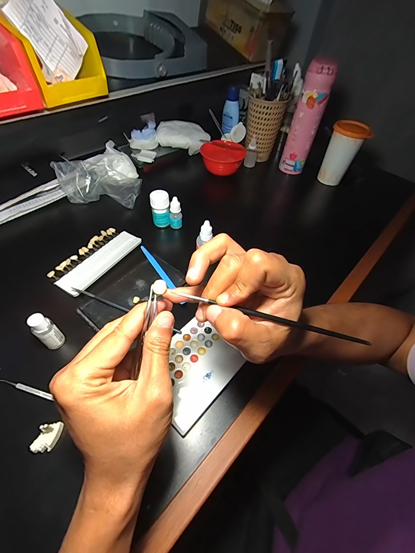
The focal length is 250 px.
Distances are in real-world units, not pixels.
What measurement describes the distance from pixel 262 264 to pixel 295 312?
0.178 feet

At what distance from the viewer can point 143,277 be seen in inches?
15.65

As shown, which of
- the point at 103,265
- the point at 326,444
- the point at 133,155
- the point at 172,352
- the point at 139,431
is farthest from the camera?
the point at 133,155

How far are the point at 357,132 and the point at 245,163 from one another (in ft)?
0.835

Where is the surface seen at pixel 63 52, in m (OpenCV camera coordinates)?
(-0.214, -0.333, 0.373)

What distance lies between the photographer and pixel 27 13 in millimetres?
349

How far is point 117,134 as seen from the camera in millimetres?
663

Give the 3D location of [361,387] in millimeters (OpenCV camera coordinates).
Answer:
(426, 307, 693)

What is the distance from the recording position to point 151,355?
0.187m

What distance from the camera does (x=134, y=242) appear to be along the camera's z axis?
45.2 centimetres

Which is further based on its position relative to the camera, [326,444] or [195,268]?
[326,444]

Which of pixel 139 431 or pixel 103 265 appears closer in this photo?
pixel 139 431

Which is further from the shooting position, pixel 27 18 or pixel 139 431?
pixel 27 18

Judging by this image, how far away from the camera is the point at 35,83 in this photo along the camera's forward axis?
333 mm

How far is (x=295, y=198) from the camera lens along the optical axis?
0.762 m

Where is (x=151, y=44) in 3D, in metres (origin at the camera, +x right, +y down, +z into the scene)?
(-0.122, -0.510, 0.550)

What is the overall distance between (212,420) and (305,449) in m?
0.340

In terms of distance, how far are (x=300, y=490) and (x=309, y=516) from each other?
5.0cm

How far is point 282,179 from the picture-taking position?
2.421 ft

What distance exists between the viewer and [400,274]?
124.8 centimetres

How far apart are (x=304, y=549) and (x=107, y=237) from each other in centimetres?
55.2

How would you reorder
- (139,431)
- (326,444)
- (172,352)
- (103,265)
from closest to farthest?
(139,431) < (172,352) < (103,265) < (326,444)

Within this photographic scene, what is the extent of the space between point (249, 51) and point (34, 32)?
465mm
